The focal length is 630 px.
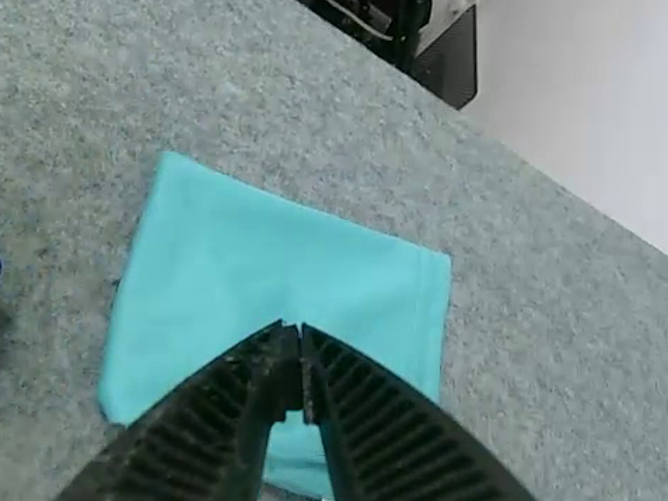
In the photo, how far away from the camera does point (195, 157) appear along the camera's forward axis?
350mm

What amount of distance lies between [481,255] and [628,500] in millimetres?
186

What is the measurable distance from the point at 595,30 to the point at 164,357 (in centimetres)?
87.0

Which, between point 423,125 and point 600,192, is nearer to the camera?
point 423,125

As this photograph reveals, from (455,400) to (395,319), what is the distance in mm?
76

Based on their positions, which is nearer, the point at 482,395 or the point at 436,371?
the point at 436,371

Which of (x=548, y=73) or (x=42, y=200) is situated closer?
(x=42, y=200)

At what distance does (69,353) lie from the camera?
0.271 meters

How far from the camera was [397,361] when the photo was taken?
32.7 centimetres

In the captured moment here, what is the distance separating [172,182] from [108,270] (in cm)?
5.4

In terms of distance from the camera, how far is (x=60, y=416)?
25.9 centimetres

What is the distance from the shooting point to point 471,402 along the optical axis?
1.247 ft

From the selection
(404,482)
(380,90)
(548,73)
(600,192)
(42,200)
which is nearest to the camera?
(404,482)

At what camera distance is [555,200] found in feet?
1.716

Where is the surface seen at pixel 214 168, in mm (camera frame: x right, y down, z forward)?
(-66, -45, 353)

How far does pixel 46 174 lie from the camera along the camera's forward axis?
0.300 m

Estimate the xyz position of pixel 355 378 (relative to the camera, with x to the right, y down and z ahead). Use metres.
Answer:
(0.004, 0.023, 0.116)

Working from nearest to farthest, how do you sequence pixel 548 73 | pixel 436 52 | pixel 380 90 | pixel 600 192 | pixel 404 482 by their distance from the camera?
pixel 404 482
pixel 380 90
pixel 600 192
pixel 548 73
pixel 436 52

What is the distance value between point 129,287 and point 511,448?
0.243 m

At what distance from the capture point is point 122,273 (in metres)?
0.291

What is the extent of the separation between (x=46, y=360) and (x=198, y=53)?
8.08 inches

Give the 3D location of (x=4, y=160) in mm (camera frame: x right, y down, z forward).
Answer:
(-150, -41, 293)

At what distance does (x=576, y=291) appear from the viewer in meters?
0.484
